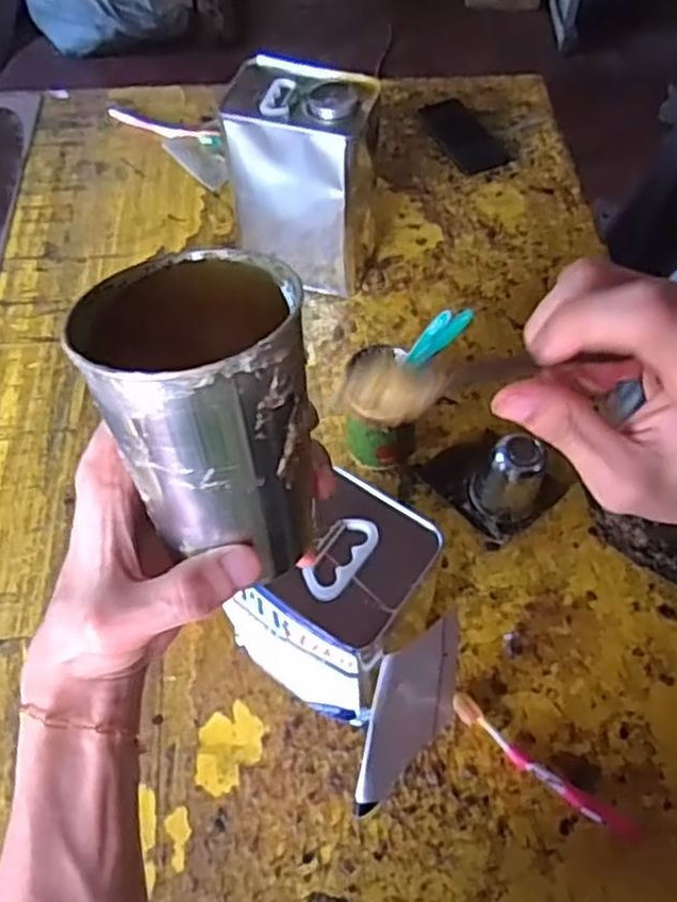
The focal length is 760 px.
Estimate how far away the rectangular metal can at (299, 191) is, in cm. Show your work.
Edges: (305, 63), (305, 290)
True span across the view ≈ 26.9 cm
Apparent span = 290 - 63 = 227 px
Depth = focal length * true span / apparent span = 760 * 26.9 / 227 = 90.1 cm
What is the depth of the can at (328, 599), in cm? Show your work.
Edges: (401, 503), (287, 689)
True span across the view ≈ 17.8 cm
Apparent span = sqrt((401 - 287)^2 + (689 - 503)^2) = 218 px
Depth = focal length * true span / apparent span = 760 * 17.8 / 218 = 62.1 cm
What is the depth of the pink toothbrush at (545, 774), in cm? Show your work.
Edges: (452, 701), (625, 834)
True span across the view ≈ 18.8 cm
Apparent span = sqrt((625 - 452)^2 + (834 - 701)^2) = 218 px
Depth = focal length * true span / apparent span = 760 * 18.8 / 218 = 65.5 cm
